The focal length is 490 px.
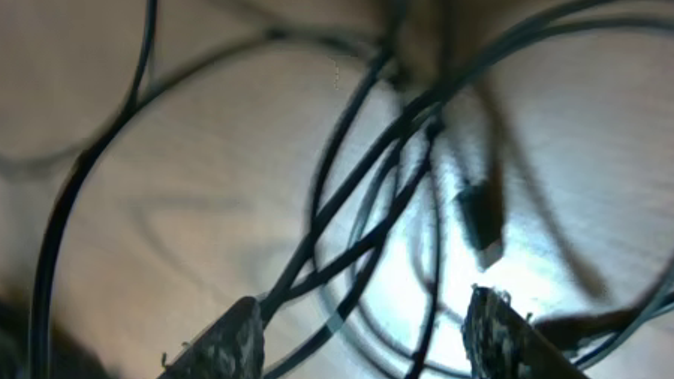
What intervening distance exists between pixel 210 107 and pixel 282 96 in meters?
0.05

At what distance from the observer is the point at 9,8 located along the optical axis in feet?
1.12

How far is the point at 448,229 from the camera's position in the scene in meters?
0.22

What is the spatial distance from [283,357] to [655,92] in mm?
242

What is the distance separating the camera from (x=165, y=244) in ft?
1.08

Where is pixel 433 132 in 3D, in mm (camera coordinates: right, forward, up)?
(43, 214, 25)

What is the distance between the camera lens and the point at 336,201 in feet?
0.82

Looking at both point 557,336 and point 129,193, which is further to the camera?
point 129,193

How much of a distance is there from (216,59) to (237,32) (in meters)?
0.02

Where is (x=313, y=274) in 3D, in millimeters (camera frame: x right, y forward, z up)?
(-12, 271, -47)

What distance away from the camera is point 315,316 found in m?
0.28

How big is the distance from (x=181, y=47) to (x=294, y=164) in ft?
0.31

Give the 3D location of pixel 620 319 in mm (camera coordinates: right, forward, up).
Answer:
(117, 197, -53)

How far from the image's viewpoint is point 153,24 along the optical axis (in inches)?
10.94

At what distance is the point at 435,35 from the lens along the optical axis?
7.90 inches

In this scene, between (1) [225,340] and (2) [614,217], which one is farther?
(2) [614,217]

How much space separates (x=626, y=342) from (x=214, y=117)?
0.23 m

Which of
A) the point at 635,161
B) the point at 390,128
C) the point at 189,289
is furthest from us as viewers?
the point at 189,289

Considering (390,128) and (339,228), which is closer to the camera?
(390,128)

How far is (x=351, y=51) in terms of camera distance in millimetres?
222

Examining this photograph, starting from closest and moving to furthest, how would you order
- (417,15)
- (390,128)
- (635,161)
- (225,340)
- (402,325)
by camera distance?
(225,340), (635,161), (417,15), (390,128), (402,325)

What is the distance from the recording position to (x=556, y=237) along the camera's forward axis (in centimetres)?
20.0

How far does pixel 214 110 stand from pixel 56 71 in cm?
14.4
